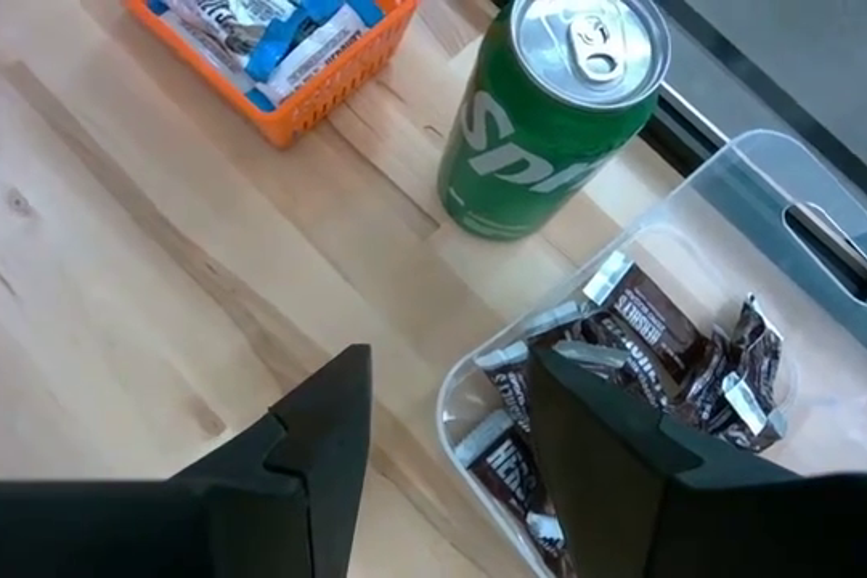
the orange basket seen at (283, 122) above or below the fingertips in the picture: above
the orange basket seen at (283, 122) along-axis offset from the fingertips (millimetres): 148
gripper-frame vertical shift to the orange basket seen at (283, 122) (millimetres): 42 up
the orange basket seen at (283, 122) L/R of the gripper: left
